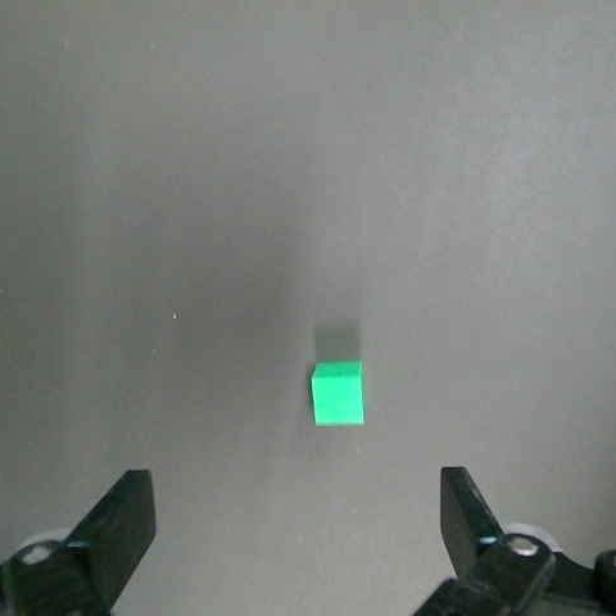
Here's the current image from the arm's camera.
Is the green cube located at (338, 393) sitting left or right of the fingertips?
right
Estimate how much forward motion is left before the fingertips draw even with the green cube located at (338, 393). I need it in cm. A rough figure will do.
around 19 cm
